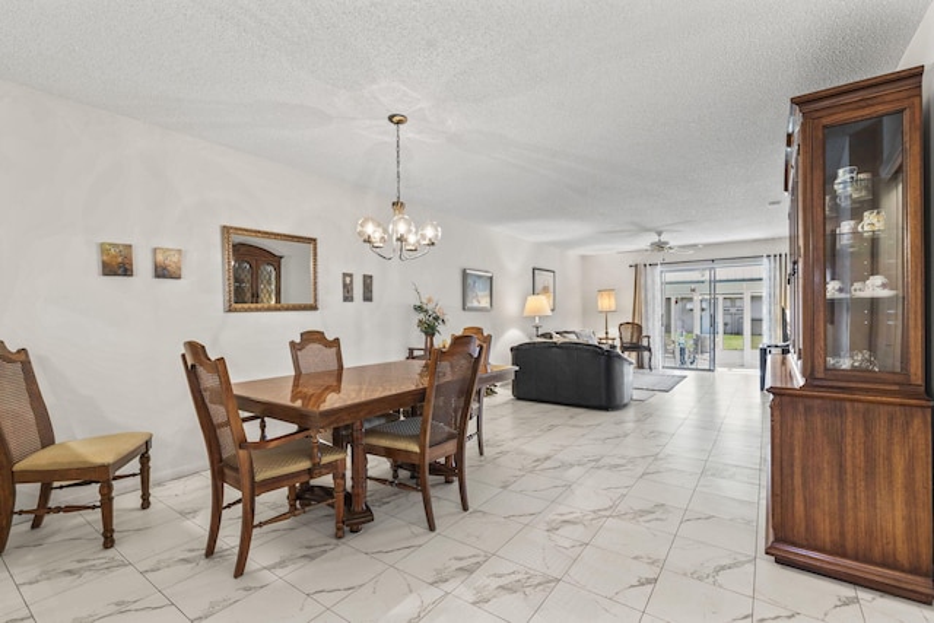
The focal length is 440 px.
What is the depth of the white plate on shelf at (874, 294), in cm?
194.5
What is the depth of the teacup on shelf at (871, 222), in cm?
196.8
